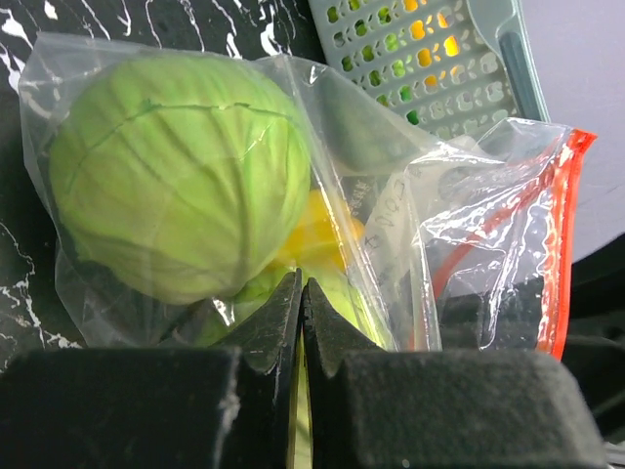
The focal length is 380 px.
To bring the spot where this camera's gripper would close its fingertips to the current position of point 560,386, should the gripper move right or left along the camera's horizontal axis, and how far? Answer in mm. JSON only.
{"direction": "right", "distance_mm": 23}

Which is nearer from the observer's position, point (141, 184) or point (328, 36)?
point (141, 184)

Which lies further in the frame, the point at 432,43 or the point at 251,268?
the point at 432,43

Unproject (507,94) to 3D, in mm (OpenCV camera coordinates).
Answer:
(156, -110, 292)

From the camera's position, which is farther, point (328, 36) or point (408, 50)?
point (328, 36)

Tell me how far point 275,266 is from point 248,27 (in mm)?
216

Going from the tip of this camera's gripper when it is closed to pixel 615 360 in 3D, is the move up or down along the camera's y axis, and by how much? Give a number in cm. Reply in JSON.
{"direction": "down", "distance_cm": 4.1}

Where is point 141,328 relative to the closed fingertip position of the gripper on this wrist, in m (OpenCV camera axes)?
(-0.070, 0.021, 0.017)

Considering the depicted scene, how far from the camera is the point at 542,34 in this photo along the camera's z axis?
46.2cm

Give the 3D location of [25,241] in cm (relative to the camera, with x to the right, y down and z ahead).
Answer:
(-11.0, 0.2, 14.8)

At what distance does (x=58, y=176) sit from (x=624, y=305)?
262mm

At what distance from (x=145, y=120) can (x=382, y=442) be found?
112 millimetres

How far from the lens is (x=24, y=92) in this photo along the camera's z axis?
156mm

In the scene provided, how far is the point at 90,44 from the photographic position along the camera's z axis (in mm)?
182

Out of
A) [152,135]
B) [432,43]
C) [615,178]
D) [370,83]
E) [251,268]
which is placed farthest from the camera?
[615,178]

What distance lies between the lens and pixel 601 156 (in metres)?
0.487

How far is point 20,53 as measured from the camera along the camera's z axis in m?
0.157

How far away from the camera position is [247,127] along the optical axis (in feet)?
0.399

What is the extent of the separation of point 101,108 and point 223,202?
0.048 m

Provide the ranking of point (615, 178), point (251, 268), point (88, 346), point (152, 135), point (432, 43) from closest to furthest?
point (152, 135), point (251, 268), point (88, 346), point (432, 43), point (615, 178)

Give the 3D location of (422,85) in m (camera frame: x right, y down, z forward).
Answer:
(0.100, -0.129, 0.324)

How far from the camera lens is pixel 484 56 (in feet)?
0.949

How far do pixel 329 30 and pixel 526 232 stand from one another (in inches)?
10.51

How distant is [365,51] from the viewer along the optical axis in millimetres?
342

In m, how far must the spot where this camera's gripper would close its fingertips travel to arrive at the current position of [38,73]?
0.143

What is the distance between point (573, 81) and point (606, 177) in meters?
0.133

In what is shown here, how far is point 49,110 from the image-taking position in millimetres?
162
